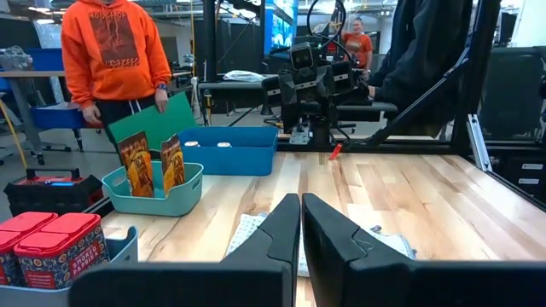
What distance separates the surface at <168, 16> from the surface at <516, 76>?
528 centimeters.
Between the surface at <37, 184> and the surface at <516, 76>, which is nearer the lens?
The surface at <516, 76>.
how far away is the surface at <364, 114> from the camera in this shot
107 centimeters.
